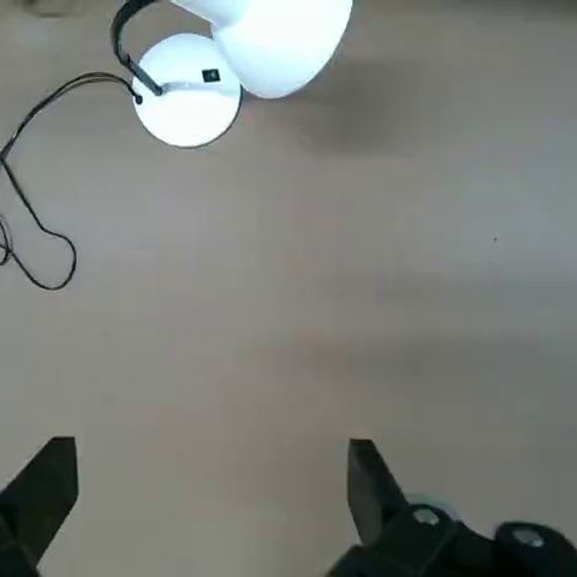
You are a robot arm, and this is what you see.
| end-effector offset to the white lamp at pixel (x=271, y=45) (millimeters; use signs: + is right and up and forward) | [26, 199, 187] |
